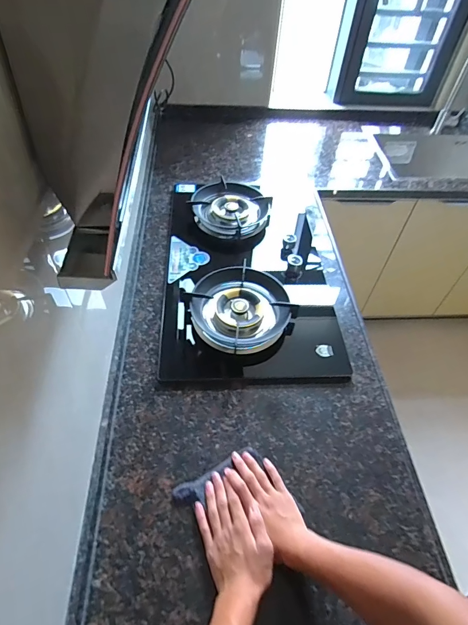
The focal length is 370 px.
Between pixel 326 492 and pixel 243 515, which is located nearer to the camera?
pixel 243 515

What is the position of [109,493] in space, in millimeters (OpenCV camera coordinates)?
(-219, 317, 648)

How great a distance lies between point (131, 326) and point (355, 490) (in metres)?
0.582

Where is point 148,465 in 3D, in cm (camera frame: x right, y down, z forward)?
(-15.7, 28.3, 68.2)

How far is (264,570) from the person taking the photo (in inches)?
21.37

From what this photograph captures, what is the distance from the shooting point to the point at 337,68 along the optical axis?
4.918ft

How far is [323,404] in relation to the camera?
30.53 inches

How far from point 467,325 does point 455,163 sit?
73.5 centimetres

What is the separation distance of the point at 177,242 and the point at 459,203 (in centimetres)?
101.3

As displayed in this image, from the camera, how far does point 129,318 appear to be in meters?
0.877

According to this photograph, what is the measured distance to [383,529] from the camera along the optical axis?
0.635 meters

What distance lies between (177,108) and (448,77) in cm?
105.2

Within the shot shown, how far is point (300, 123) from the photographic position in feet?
5.287

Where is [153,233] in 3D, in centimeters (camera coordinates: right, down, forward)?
(-23.6, -23.1, 108.1)

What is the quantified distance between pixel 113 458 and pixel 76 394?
209 millimetres

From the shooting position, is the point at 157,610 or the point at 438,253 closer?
the point at 157,610

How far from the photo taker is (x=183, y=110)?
1.452 meters

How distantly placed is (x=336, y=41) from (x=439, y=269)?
1.026m

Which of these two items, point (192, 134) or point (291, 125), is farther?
point (291, 125)

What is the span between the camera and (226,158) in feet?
4.452

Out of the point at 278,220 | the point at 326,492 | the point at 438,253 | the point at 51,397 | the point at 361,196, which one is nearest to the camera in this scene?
the point at 326,492

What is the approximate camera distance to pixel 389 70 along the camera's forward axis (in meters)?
1.583

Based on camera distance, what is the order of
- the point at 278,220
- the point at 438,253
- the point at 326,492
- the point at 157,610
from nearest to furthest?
the point at 157,610 → the point at 326,492 → the point at 438,253 → the point at 278,220
